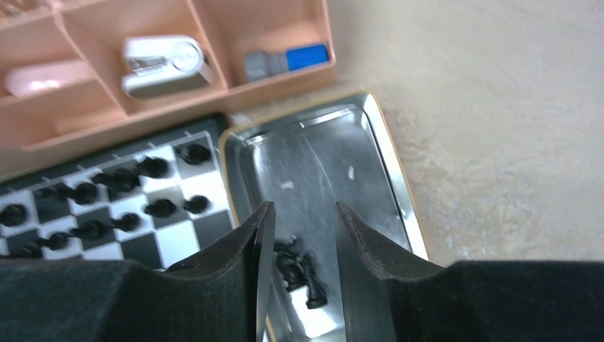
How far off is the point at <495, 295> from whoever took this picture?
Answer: 3.2 cm
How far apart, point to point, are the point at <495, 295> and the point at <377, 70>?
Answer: 25.6 cm
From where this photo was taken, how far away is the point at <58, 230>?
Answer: 25.1 cm
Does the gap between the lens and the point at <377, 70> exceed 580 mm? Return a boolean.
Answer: False
